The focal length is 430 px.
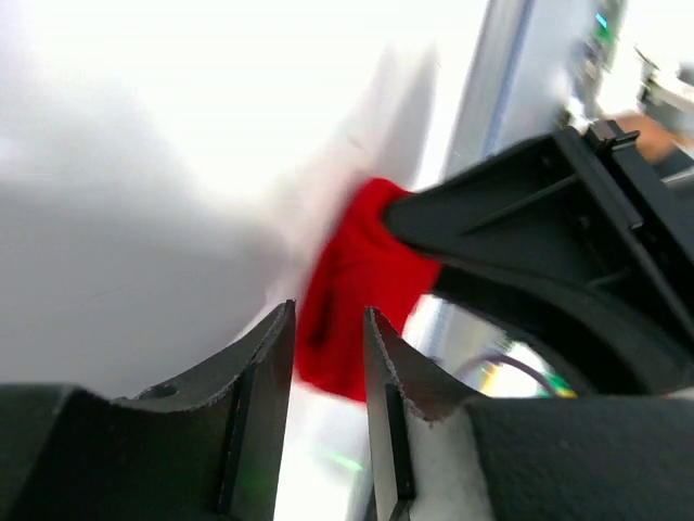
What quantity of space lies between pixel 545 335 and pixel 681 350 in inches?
2.05

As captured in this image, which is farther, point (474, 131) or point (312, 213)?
point (474, 131)

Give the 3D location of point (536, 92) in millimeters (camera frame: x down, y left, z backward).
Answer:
(-183, -204, -451)

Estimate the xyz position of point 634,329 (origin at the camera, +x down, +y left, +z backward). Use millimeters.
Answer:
(20, -90, -130)

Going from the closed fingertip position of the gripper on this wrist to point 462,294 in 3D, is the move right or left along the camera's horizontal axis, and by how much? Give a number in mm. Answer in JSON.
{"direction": "right", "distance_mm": 57}

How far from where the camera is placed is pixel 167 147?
10.2 centimetres

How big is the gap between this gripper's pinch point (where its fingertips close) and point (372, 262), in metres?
0.03

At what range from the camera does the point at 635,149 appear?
0.510 feet

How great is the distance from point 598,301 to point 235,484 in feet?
0.40

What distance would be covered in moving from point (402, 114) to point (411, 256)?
0.08m

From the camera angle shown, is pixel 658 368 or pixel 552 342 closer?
pixel 658 368

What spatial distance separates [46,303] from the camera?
8.9 centimetres

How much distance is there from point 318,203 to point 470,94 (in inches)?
6.70

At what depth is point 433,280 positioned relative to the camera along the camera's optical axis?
7.02 inches

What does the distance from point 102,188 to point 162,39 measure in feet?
0.12

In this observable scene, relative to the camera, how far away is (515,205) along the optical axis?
0.16m

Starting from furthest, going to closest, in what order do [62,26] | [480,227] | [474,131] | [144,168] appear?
[474,131] → [480,227] → [144,168] → [62,26]

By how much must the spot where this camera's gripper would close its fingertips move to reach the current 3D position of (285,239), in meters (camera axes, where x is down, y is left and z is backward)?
(-0.026, 0.016, -0.005)

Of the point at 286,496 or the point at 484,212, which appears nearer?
the point at 484,212

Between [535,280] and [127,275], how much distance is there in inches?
5.06

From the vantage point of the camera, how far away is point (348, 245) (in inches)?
6.72

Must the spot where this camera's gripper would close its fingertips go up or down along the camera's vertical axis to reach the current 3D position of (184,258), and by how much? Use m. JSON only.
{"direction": "up", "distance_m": 0.019}

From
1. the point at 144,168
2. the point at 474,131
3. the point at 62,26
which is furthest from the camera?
the point at 474,131

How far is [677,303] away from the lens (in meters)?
0.13

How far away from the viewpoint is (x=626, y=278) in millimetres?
142

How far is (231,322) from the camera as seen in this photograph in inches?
5.62

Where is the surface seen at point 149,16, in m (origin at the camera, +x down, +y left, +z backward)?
(-0.052, 0.042, -0.089)
